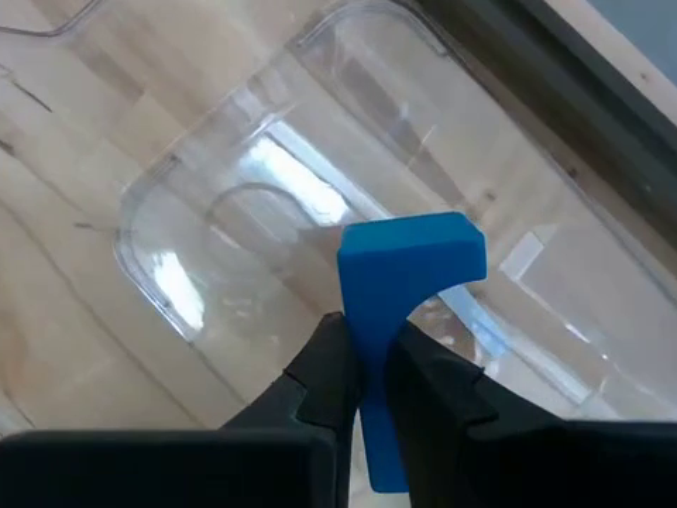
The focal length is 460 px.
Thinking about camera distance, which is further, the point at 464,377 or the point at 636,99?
the point at 636,99

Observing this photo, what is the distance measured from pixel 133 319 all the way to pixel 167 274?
0.071 ft

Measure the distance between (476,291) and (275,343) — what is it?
0.080m

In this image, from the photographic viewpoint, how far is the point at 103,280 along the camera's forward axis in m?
0.172

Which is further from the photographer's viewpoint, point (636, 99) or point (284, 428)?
point (636, 99)

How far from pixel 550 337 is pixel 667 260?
0.056 metres

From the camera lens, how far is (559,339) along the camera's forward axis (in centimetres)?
17.9

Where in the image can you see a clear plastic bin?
(220, 225)

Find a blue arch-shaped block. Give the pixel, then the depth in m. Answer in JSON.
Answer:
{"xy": [404, 305], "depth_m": 0.094}

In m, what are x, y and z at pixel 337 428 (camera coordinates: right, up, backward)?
(0.000, -0.029, -0.075)

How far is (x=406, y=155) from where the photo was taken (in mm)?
178

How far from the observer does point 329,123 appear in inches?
6.95

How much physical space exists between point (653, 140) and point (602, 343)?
7.9cm

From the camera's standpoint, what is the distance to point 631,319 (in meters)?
0.181

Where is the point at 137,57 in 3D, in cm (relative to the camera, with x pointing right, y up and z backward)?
(-7.8, 7.6, -17.4)

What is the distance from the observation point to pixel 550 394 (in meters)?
0.178

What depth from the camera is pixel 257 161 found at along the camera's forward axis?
17.5 centimetres

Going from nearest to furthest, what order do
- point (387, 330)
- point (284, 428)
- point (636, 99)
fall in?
point (284, 428)
point (387, 330)
point (636, 99)

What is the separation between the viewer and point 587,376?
0.179m
